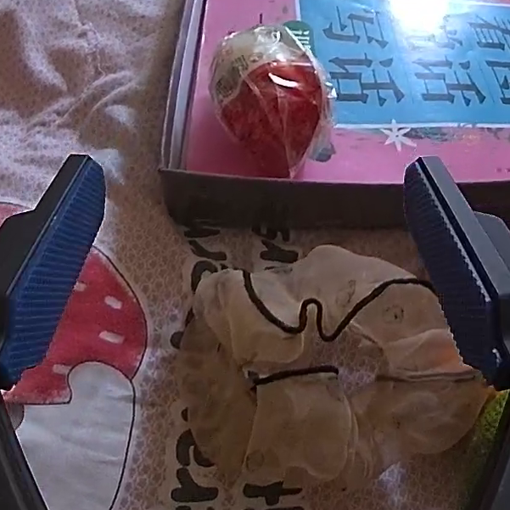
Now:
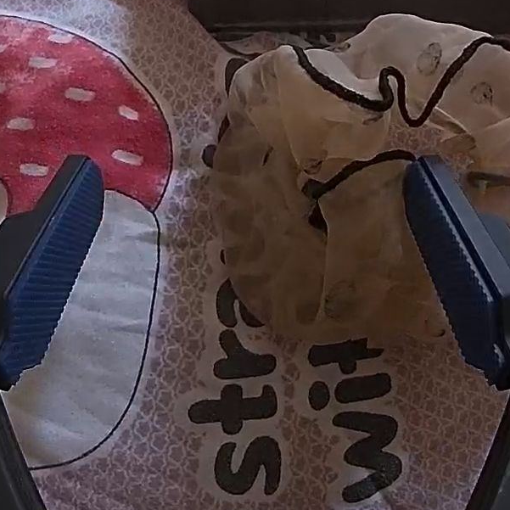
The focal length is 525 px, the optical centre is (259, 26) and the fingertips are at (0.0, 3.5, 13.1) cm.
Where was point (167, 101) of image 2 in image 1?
[144, 294]
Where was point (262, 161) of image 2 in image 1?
[216, 349]
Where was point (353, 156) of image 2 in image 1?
[277, 361]
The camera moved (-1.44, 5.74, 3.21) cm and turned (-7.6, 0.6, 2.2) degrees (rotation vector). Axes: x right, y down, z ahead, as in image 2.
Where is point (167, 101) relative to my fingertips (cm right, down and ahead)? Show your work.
In image 1: (144, 294)
Lens distortion: too large to triangulate
Depth by eye ≈ 16.2 cm
Right of the camera = (x - centre x) * depth / focal length = (167 - 259) * 16.2 / 525 = -2.8 cm
Down from the camera = (y - centre y) * depth / focal length = (101 - 26) * 16.2 / 525 = 2.3 cm
From the fingertips = (right, down, depth) - fingertips = (-2.8, 2.3, 16.2) - (0.0, 3.5, 13.1) = (-2.8, -1.2, 3.1) cm
Between the fingers? no
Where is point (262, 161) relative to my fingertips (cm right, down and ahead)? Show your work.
In image 1: (216, 349)
Lens distortion: too large to triangulate
Depth by eye ≈ 13.7 cm
Right of the camera = (x - centre x) * depth / focal length = (262 - 259) * 13.7 / 525 = 0.1 cm
Down from the camera = (y - centre y) * depth / focal length = (161 - 26) * 13.7 / 525 = 3.5 cm
From the fingertips = (right, down, depth) - fingertips = (0.1, 3.5, 13.7) - (0.0, 3.5, 13.1) = (0.1, 0.0, 0.6) cm
Between the fingers? maybe
